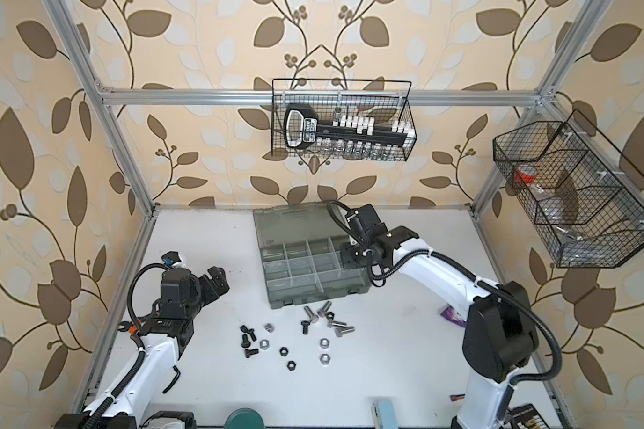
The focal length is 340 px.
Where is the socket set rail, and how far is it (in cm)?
(341, 136), 85.8 cm
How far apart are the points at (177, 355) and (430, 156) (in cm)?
93.8
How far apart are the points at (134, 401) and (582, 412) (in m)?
0.988
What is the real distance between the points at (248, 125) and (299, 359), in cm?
67.6
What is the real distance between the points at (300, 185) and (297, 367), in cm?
59.9
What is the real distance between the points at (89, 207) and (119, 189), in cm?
18.7
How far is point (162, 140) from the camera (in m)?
1.059
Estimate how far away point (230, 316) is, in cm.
97.2
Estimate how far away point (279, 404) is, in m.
0.821
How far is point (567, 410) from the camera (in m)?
0.854
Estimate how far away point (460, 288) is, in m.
0.536
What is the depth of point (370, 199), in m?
1.236
